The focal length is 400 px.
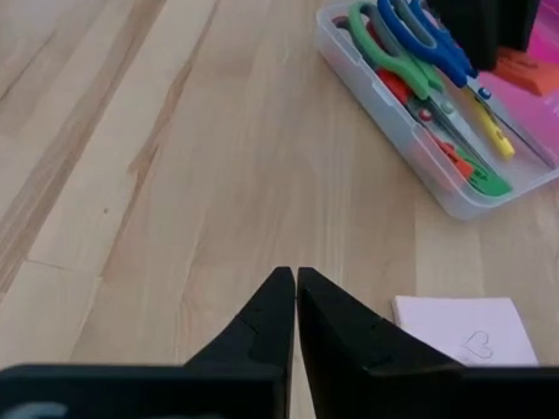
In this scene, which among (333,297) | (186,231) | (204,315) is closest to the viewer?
(333,297)

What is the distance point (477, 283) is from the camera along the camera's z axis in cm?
26.7

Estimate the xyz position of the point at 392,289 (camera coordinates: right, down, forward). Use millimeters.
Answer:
(70, 50, 253)

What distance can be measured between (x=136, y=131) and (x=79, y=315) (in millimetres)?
134

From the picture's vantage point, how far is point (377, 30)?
1.085 feet

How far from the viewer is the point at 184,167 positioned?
0.272 meters

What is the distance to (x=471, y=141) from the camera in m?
0.314

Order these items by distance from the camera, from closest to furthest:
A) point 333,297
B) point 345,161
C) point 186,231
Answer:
point 333,297
point 186,231
point 345,161

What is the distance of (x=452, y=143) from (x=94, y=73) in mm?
280

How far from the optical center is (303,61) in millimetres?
351

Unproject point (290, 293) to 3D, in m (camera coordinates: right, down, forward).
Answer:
(0.002, 0.018, 0.086)

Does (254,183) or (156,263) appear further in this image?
(254,183)

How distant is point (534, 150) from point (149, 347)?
12.55 inches

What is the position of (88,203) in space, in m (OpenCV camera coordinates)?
(-0.121, -0.004, 0.245)

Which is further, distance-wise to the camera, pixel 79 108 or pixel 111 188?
pixel 79 108

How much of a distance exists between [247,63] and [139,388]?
0.333 meters

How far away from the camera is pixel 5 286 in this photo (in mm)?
210

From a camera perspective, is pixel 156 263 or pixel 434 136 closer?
pixel 156 263

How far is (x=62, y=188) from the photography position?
0.247m

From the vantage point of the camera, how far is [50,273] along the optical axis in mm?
218

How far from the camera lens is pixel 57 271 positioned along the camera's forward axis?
0.220 metres

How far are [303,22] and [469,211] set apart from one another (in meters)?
0.232

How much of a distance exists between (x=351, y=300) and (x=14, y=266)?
0.213 m
